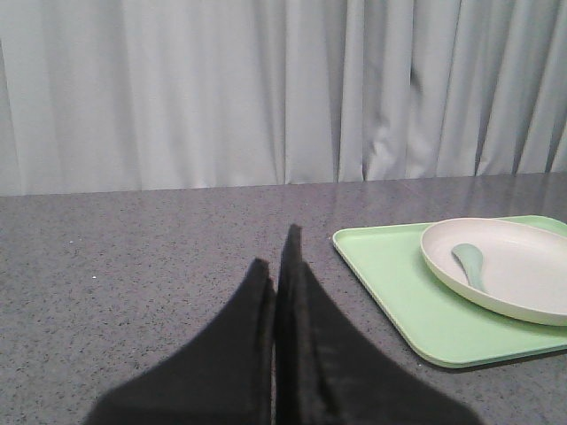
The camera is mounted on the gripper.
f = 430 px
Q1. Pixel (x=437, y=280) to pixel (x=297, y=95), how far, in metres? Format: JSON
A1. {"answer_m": 0.40}

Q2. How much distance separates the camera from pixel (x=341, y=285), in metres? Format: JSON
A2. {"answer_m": 0.50}

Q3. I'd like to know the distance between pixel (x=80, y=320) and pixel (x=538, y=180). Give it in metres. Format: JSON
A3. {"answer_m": 0.89}

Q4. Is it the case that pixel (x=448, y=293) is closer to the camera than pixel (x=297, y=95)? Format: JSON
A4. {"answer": true}

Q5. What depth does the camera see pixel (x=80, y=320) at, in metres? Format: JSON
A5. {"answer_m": 0.43}

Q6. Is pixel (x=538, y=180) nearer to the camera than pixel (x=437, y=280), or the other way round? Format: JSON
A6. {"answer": "pixel (x=437, y=280)"}

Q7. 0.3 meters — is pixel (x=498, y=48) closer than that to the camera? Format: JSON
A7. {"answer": false}

